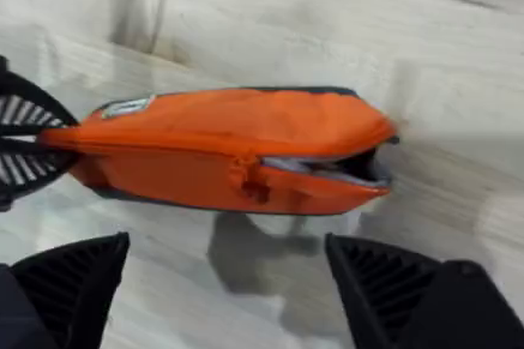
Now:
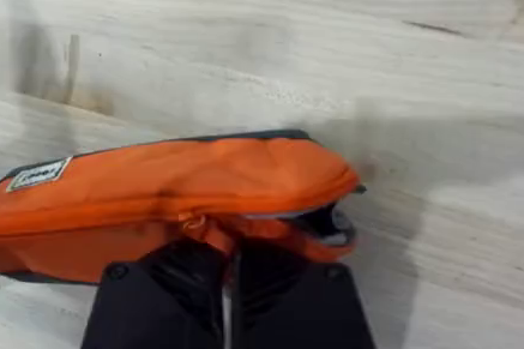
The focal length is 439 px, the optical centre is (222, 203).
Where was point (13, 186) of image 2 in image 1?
[107, 114]
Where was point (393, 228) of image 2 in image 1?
[418, 175]
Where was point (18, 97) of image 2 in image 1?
[112, 47]
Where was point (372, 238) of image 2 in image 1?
[399, 183]
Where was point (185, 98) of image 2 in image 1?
[249, 54]
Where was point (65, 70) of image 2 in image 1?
[151, 25]
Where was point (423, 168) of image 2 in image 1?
[450, 124]
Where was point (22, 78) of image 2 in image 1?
[116, 31]
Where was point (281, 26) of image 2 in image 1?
out of view
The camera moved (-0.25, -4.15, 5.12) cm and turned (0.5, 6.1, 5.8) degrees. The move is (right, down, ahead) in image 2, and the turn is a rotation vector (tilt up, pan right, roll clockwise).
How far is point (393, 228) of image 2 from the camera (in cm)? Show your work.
In image 1: (418, 175)
Lens distortion: small
With the camera's turn undone = (418, 175) rotated by (-0.5, -6.1, -5.8) degrees = (361, 163)
Parallax in y = 163 − 228 = -65 px
Pixels from centre = 163 − 203 = -40 px
Depth = (focal length × move down − pixels from centre × move ahead) / parallax = (439 × (-4.15) − (-40) × 5.12) / (-65) = (-1821.85 − (-204.8)) / (-65) = -1617.05 / (-65) = 24.9 cm
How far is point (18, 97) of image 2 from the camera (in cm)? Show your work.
In image 1: (112, 47)
Lens distortion: small
With the camera's turn undone = (112, 47) rotated by (-0.5, -6.1, -5.8) degrees = (45, 61)
Parallax in y = 61 − 97 = -36 px
Pixels from centre = 61 − 203 = -142 px
Depth = (focal length × move down − pixels from centre × move ahead) / parallax = (439 × (-4.15) − (-142) × 5.12) / (-36) = (-1821.85 − (-727.04)) / (-36) = -1094.81 / (-36) = 30.4 cm
